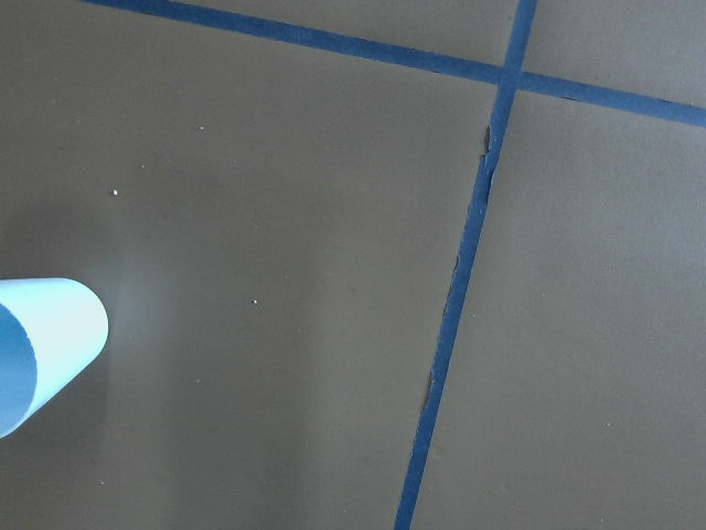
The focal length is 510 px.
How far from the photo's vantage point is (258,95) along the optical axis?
11.66 inches

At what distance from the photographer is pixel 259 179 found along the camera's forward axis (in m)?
0.302

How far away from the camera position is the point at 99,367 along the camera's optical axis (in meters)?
0.322

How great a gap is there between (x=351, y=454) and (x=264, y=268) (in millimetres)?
130

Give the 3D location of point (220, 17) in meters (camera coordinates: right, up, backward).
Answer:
(-0.077, 0.141, -0.291)

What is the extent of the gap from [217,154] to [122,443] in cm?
19.5

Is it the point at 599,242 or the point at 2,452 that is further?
the point at 2,452

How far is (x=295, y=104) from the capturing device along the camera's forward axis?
11.65 inches

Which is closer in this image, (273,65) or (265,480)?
(273,65)

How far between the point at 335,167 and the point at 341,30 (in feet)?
0.251

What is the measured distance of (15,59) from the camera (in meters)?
0.299

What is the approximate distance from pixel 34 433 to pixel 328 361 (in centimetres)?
19.8

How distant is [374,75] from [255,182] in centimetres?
9.3

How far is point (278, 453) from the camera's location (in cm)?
32.5

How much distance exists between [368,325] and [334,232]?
6.0 cm

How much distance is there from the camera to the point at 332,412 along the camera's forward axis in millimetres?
320

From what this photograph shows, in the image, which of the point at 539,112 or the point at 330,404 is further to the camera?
the point at 330,404

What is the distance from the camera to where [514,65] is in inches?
11.36

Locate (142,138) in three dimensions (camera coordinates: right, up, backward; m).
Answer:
(-0.125, 0.074, -0.302)

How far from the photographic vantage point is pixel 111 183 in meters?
0.306

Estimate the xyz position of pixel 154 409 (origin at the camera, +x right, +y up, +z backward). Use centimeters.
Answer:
(-12.7, -9.3, -32.4)
